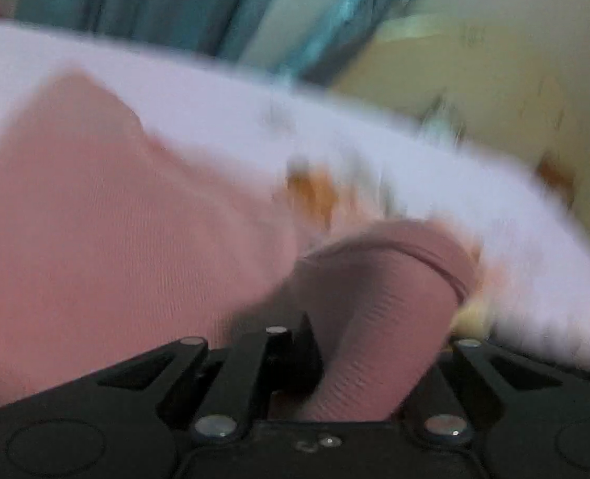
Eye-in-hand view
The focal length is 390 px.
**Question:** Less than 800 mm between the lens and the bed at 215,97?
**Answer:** yes

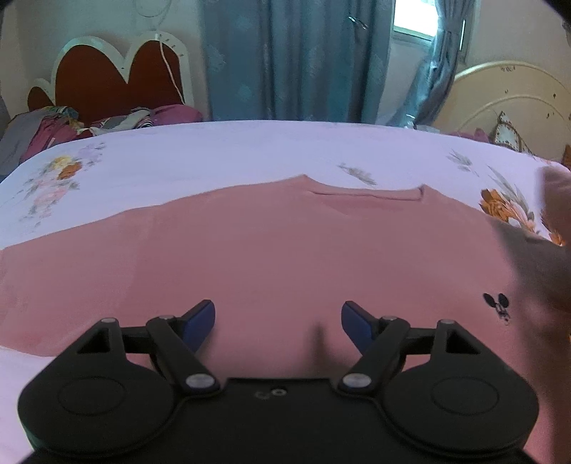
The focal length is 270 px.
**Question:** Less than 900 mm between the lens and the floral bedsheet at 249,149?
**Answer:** yes

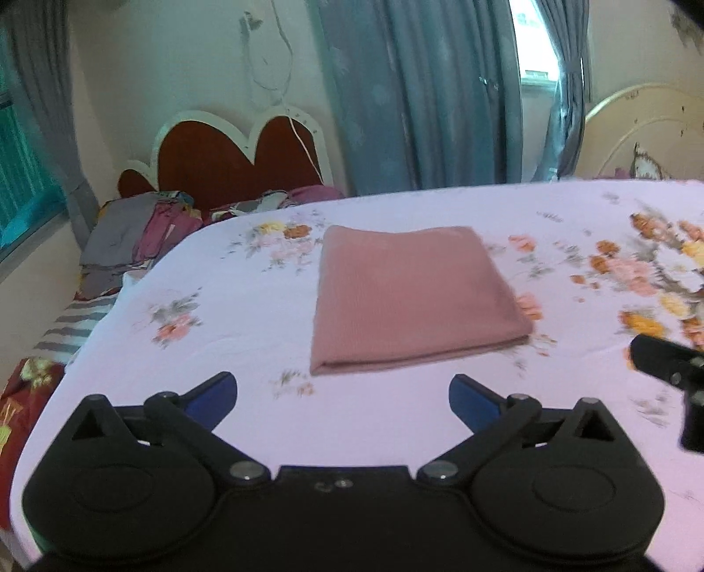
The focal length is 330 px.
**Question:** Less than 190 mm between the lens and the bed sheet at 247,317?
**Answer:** no

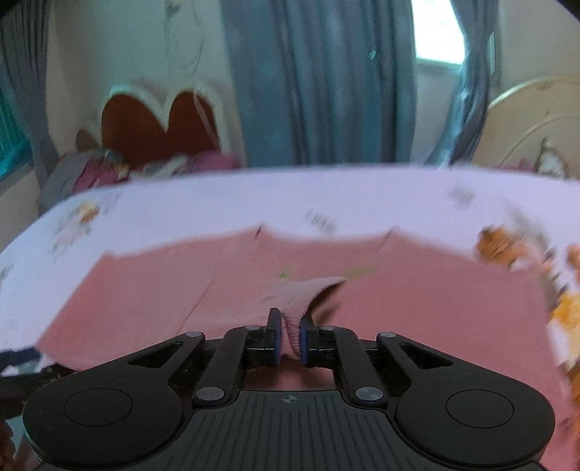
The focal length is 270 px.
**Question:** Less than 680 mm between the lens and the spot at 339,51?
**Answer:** no

